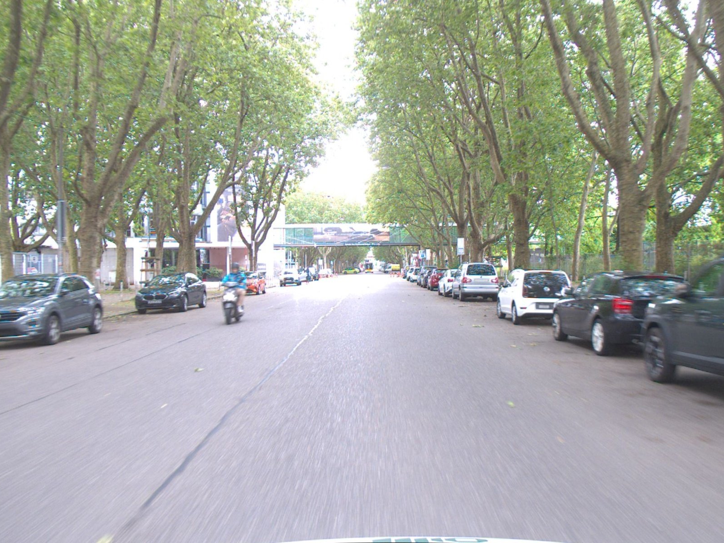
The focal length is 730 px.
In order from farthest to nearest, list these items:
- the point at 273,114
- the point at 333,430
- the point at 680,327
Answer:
the point at 273,114
the point at 680,327
the point at 333,430

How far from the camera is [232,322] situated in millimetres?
20652

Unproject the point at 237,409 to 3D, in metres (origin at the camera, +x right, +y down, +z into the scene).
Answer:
(-1.34, 1.41, 7.93)

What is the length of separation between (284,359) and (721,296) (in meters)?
6.66

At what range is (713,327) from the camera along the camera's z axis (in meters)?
8.05

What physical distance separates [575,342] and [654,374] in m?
4.92

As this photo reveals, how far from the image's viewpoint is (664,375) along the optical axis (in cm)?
945

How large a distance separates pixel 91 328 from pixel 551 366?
1261cm

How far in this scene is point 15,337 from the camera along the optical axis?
50.2 feet

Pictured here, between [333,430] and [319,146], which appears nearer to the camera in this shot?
[333,430]

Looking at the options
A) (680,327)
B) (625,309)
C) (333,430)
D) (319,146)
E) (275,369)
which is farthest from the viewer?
(319,146)

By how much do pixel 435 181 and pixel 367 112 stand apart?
2153 centimetres

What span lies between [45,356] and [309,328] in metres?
6.03

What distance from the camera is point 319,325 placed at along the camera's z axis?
18.7m

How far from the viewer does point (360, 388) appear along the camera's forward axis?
9136 mm

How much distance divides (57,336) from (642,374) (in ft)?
41.2

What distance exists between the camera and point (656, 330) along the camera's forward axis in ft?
32.0

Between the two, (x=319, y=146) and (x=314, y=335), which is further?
(x=319, y=146)

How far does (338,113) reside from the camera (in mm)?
65071

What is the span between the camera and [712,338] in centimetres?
809

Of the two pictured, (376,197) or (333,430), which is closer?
(333,430)

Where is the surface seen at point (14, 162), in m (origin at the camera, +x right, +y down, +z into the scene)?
(-21.64, -6.48, 46.40)

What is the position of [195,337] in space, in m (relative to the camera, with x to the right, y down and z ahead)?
(-3.71, 1.41, 16.48)
